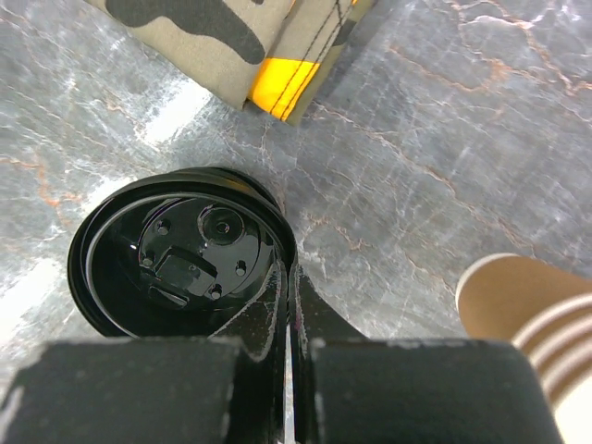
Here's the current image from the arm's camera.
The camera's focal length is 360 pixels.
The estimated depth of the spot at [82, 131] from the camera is twenty-four centimetres.
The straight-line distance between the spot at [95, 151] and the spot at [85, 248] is thirteen centimetres.
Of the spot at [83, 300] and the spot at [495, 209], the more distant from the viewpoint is the spot at [495, 209].
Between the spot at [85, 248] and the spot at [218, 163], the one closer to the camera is the spot at [85, 248].
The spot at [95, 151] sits twenty-four centimetres from the camera.
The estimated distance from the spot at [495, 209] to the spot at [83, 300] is twenty-four centimetres.
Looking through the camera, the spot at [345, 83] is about twenty-two centimetres away.
